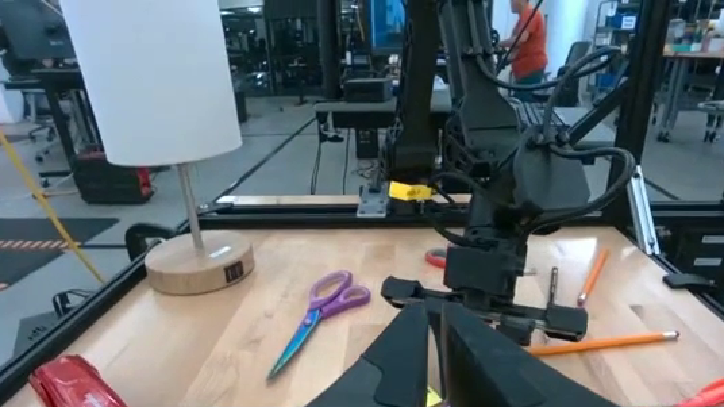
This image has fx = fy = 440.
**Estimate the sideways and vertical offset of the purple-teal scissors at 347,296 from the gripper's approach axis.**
7.0 cm to the left, 18.6 cm down

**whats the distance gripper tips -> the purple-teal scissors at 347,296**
43.9 cm

